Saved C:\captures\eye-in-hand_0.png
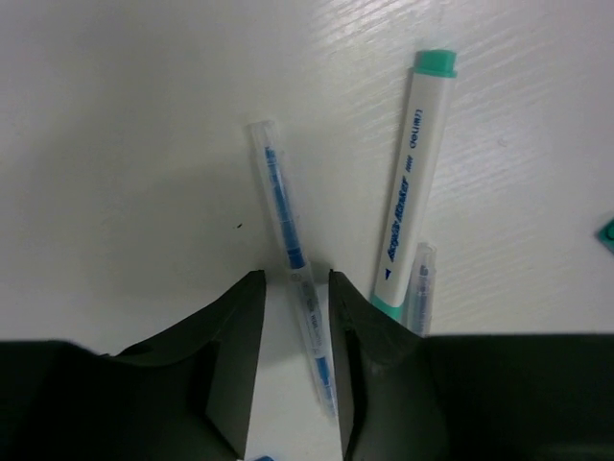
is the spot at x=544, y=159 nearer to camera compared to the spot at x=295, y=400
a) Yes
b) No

a

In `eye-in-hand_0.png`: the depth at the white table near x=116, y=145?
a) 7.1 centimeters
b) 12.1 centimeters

b

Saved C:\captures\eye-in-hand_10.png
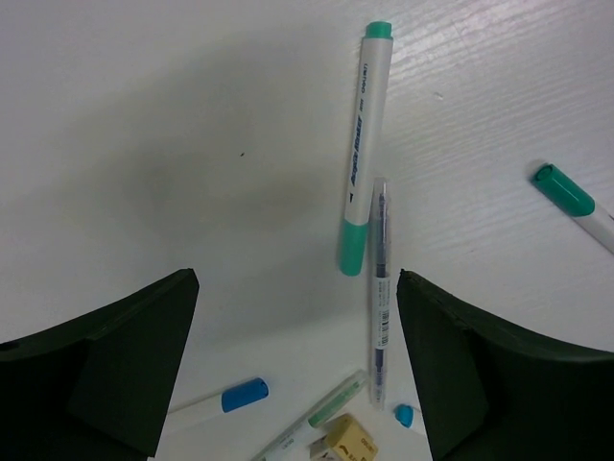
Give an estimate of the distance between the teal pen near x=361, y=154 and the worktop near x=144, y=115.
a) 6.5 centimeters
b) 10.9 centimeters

b

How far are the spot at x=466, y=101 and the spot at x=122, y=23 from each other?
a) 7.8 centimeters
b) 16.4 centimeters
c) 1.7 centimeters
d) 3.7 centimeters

b

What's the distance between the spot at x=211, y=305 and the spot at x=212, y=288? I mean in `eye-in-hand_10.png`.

1.2 centimeters.

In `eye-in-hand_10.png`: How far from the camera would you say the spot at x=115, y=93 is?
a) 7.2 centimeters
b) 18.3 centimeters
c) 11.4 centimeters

b

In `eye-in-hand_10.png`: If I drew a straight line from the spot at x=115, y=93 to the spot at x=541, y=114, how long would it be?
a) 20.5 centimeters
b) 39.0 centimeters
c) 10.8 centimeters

a

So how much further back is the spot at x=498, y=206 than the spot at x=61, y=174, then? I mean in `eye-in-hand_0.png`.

2.1 centimeters.

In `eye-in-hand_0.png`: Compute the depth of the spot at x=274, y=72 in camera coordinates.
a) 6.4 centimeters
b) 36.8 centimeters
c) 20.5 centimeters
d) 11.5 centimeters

d

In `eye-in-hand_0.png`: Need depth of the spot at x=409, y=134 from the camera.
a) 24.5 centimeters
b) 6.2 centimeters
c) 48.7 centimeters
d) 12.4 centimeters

d

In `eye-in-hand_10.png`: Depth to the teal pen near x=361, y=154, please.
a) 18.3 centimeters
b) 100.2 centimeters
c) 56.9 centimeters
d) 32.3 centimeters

a

